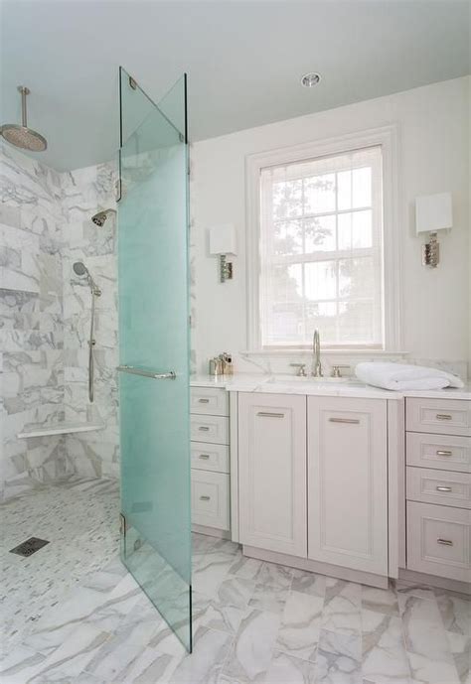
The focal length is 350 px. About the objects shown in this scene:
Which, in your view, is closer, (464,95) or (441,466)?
(441,466)

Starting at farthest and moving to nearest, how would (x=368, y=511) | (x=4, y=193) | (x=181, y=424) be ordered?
(x=4, y=193) → (x=368, y=511) → (x=181, y=424)

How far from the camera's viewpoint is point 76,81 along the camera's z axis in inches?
81.4

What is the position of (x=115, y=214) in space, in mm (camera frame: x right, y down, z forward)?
(-1022, -1085, 3010)

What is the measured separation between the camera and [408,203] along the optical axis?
213 centimetres

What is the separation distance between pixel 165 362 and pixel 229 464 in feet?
2.75

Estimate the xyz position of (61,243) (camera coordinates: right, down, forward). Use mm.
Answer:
(-1584, -894, 3205)

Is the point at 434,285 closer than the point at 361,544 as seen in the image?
No

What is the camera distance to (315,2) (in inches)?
61.9

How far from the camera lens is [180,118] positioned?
1345mm

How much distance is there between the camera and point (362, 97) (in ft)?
7.20

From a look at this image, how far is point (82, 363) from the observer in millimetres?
3162

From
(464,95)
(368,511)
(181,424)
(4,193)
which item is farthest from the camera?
(4,193)

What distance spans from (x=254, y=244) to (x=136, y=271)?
1.05 m

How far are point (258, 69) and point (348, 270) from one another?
49.7 inches

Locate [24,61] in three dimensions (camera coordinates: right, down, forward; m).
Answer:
(-1.15, -1.53, 1.92)

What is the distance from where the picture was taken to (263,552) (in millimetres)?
1901

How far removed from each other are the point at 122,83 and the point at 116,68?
32 centimetres

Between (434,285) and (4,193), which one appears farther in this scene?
(4,193)

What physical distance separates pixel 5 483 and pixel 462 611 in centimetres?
295

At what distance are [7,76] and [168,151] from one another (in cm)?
139

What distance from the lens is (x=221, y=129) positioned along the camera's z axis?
252 centimetres

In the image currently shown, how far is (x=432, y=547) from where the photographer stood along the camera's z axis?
163cm
